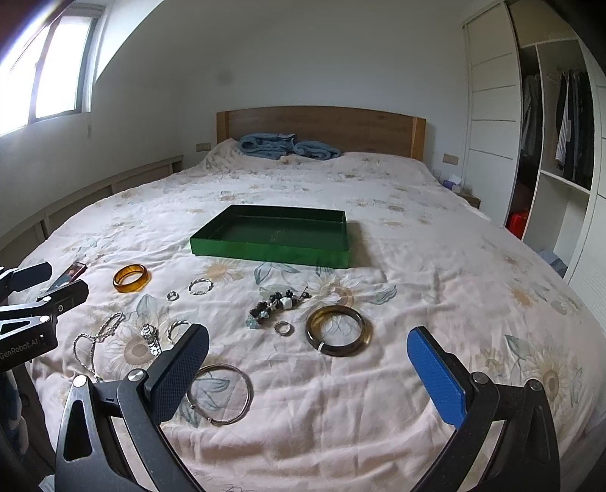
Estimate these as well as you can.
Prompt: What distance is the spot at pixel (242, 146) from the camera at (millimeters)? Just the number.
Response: 1534

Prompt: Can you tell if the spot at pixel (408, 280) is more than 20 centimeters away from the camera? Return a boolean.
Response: True

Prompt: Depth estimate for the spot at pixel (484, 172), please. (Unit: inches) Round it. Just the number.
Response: 57

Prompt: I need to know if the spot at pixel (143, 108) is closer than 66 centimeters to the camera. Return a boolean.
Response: False

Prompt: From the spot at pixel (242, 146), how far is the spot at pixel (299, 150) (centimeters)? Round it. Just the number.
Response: 42

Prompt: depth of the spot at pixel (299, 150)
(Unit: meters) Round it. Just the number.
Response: 1.54

